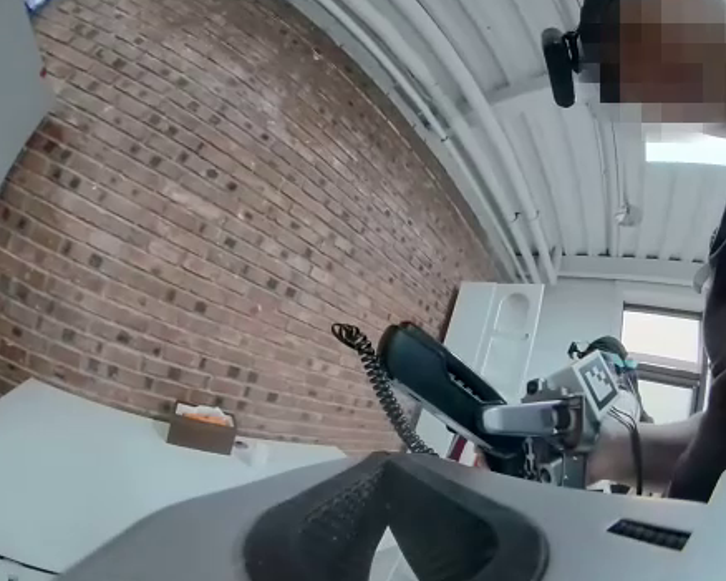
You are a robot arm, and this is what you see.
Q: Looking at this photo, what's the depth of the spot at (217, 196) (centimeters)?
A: 80.6 centimeters
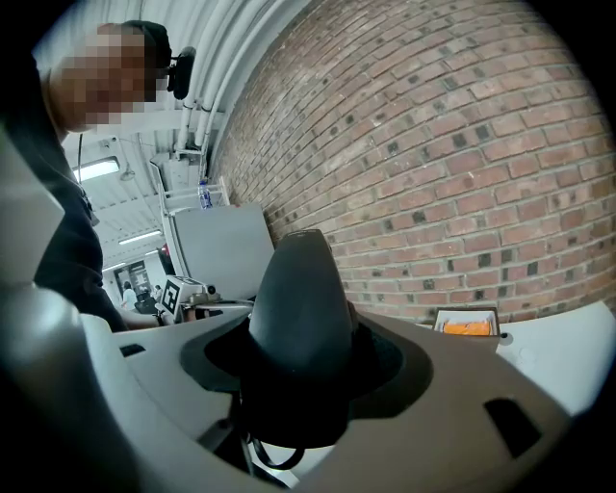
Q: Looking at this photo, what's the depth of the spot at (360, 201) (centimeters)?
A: 51.9 centimeters
